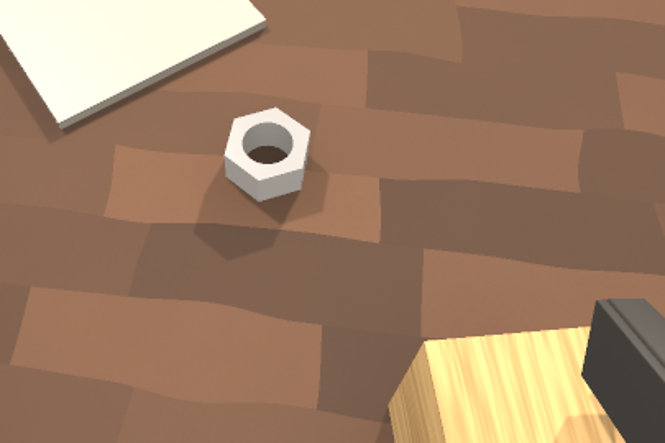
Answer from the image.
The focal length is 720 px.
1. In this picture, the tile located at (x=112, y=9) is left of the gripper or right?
left
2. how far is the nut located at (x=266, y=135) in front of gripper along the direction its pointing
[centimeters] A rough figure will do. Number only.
8
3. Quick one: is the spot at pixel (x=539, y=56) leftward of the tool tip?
no
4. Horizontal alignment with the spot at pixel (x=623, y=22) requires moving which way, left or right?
right
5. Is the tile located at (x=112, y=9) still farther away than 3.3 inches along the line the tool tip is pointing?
yes
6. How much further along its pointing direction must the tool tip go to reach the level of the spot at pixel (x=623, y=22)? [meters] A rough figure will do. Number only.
0.12
